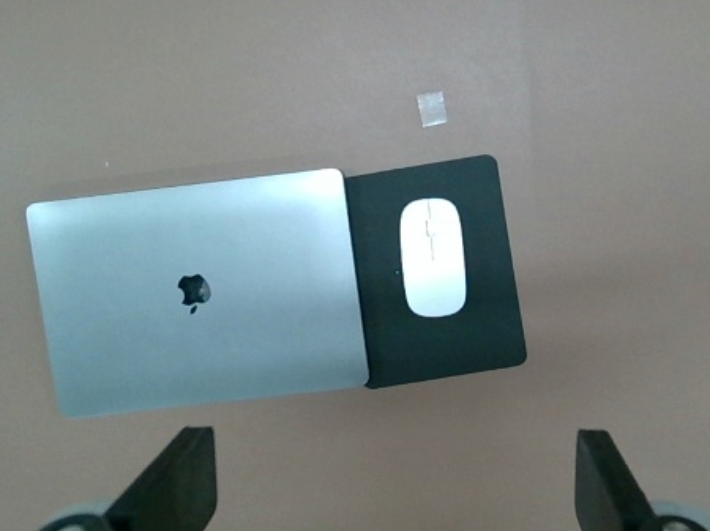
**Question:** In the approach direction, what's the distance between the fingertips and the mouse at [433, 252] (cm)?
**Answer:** 42.0 centimeters forward.

